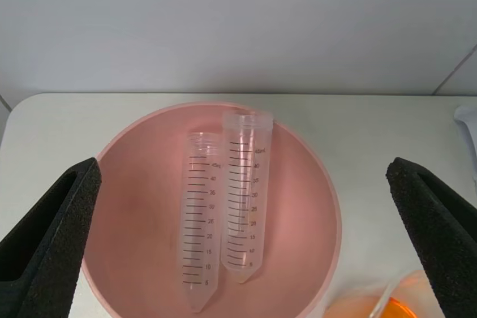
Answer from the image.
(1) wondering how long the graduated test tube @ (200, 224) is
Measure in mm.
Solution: 120 millimetres.
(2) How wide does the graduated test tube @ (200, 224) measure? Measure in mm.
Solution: 27 millimetres.
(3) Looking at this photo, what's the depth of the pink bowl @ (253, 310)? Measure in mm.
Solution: 226 millimetres.
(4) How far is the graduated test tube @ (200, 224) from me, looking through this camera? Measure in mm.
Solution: 238 millimetres.
